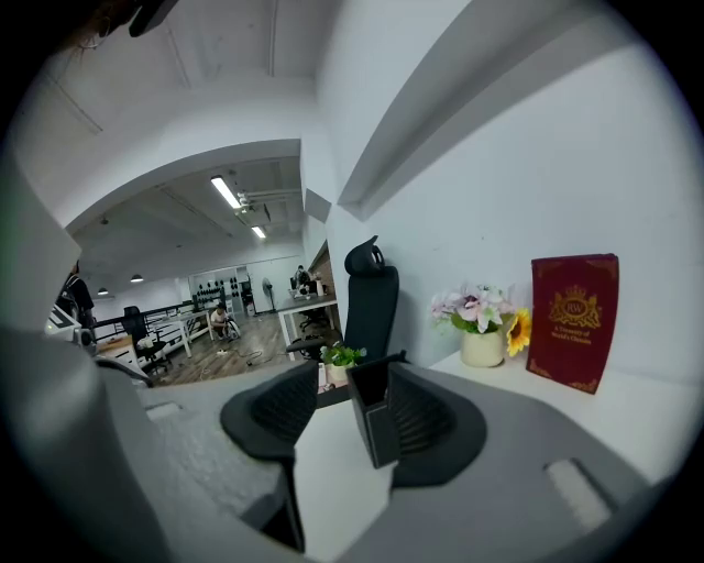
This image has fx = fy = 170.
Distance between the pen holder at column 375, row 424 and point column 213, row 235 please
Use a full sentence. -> distance from the pen holder at column 375, row 424 to point column 213, row 235 is roughly 597 centimeters
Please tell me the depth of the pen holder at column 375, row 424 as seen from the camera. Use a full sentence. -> The distance between the camera and the pen holder at column 375, row 424 comes out to 14 centimeters.
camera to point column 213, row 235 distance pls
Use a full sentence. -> Seen from the camera, point column 213, row 235 lies at a depth of 406 centimeters.
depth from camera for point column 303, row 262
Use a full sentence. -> From the viewpoint of this photo, point column 303, row 262 is 464 centimeters away.
